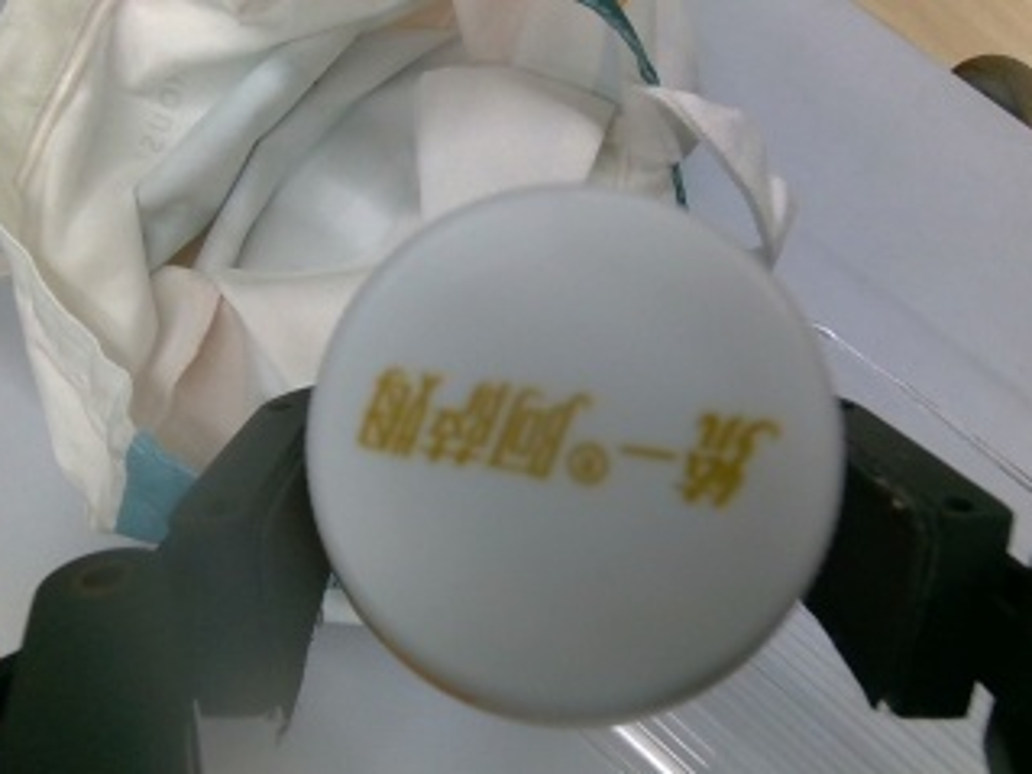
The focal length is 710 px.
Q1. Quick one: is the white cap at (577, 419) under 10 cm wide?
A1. yes

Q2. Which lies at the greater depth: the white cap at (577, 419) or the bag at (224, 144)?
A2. the bag

